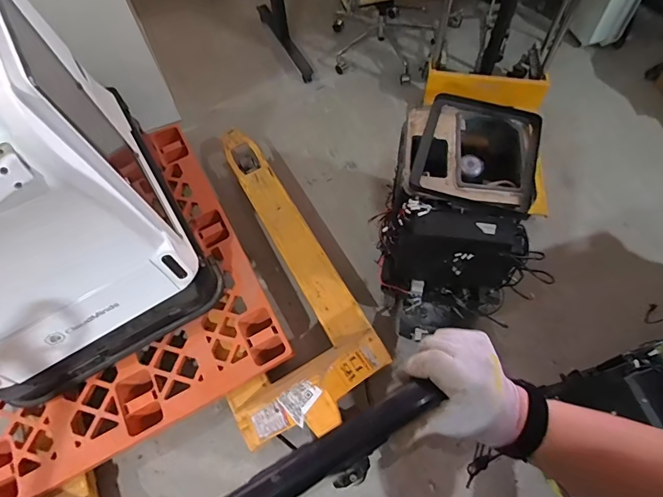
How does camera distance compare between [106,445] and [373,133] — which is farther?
[373,133]

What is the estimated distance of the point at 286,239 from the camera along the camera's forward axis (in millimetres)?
1641

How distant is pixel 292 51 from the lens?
2168 millimetres

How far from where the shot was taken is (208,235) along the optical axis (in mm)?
1630

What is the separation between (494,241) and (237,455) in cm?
106.8

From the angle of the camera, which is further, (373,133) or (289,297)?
(373,133)

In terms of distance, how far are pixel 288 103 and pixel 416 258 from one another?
1222 millimetres

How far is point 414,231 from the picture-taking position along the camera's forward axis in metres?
1.128

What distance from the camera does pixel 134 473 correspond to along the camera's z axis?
1370mm

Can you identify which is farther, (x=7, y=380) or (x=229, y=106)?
(x=229, y=106)

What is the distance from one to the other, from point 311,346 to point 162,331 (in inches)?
20.14

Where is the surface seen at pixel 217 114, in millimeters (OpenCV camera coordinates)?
(-562, -670, 2115)

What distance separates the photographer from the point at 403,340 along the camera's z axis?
147.9cm

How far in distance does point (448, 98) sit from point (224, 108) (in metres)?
1.246

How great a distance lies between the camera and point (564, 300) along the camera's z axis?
1.667 m

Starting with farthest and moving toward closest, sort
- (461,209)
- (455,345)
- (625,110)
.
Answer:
(625,110)
(461,209)
(455,345)

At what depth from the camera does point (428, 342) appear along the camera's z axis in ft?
1.221

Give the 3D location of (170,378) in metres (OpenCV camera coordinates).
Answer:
(-0.517, 0.418, 1.376)

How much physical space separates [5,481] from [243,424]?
27.09 inches

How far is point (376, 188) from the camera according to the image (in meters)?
1.851

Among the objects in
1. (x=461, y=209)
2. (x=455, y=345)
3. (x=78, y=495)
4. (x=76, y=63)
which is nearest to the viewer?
(x=455, y=345)

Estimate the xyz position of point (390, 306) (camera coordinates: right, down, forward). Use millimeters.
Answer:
(229, 220, 1585)

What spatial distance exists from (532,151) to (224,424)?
130.4 centimetres
